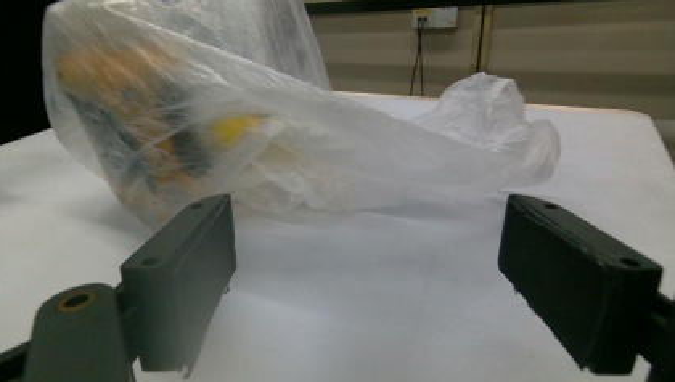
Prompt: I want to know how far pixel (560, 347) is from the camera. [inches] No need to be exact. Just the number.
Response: 7

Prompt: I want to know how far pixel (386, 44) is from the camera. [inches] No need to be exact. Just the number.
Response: 61

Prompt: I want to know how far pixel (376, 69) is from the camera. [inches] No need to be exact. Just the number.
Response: 64

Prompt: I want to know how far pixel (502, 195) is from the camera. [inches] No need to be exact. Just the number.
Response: 11

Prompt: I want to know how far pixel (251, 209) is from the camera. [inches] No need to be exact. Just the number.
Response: 11

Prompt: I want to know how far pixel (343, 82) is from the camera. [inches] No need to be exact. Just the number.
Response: 68

